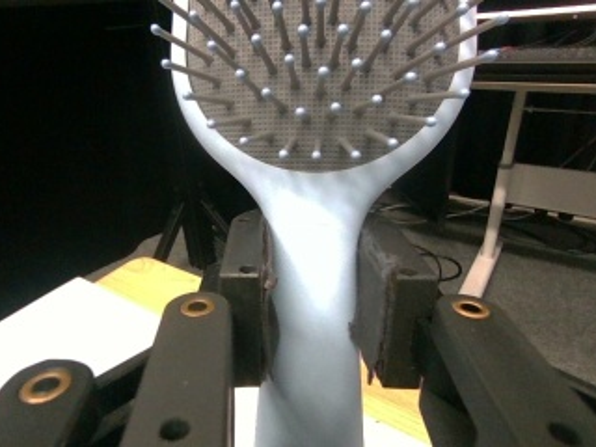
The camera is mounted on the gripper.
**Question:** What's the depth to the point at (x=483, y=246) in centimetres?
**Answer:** about 161.0 cm

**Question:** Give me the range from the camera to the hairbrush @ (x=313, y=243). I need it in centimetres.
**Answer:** about 9.0 cm

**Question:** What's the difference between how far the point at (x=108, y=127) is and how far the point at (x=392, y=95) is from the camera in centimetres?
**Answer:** about 110.0 cm

